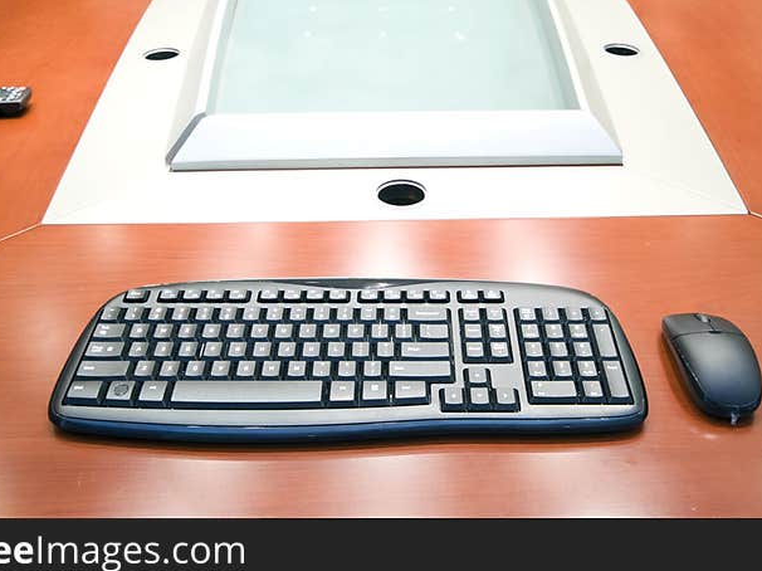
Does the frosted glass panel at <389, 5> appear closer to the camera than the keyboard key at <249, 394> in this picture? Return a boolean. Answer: False
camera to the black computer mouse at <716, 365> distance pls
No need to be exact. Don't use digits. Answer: Thirty-two inches.
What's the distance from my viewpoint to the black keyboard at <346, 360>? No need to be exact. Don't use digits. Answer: Thirty-two inches.
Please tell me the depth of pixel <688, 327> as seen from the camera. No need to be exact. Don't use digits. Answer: Thirty-four inches.
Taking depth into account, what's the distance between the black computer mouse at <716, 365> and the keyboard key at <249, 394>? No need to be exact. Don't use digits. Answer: Fifteen inches.
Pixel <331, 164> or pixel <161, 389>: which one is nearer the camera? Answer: Pixel <161, 389>.
